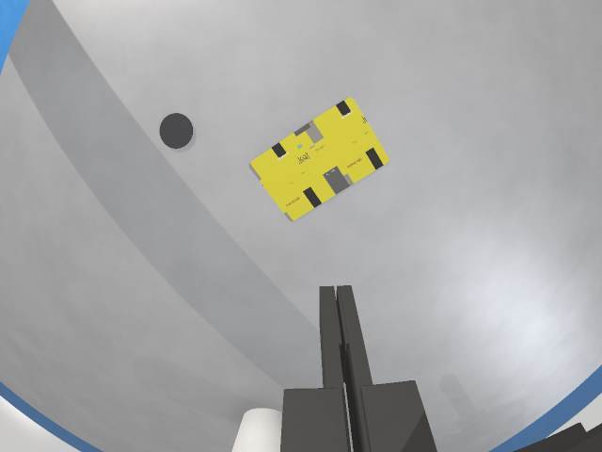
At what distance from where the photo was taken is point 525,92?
184 mm

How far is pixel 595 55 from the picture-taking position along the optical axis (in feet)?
0.525

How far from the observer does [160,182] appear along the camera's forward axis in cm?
21.7

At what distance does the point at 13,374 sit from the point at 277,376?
55.3cm

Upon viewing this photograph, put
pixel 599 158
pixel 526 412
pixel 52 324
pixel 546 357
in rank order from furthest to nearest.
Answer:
pixel 526 412 > pixel 546 357 > pixel 52 324 > pixel 599 158

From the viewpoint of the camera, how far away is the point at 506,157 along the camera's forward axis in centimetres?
20.7

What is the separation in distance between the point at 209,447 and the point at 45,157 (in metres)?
0.471

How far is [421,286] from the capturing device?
25.7cm

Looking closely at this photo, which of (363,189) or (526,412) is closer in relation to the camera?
(363,189)

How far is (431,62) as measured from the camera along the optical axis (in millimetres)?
181

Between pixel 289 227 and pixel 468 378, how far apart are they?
308 mm

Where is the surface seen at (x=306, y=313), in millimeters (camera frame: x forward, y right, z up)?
(268, 5, -78)

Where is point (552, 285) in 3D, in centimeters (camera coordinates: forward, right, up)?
(26.4, 28.4, -6.7)

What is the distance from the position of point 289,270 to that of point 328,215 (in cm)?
5.7

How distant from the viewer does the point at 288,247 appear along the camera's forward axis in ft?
0.788

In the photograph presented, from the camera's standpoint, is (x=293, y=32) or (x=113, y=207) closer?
(x=293, y=32)

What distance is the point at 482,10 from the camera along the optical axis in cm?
16.0
